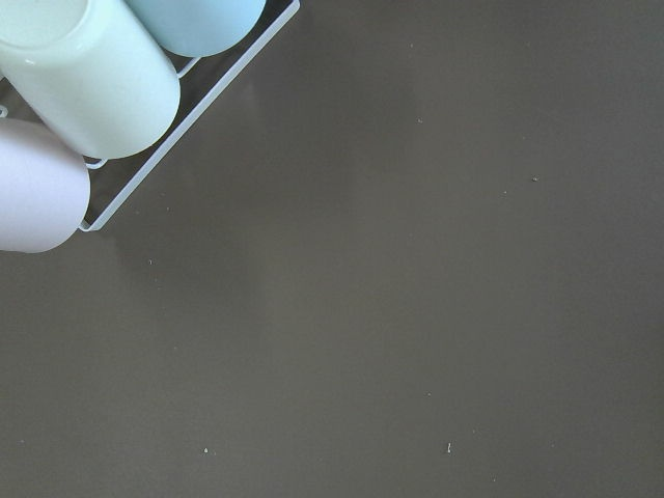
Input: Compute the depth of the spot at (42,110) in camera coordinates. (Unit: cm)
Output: 22.5 cm
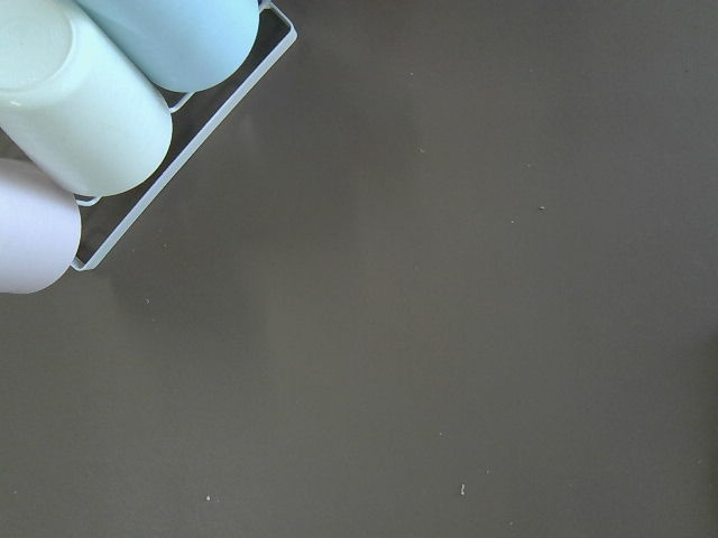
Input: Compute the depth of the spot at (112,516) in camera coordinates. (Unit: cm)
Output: 39.5 cm
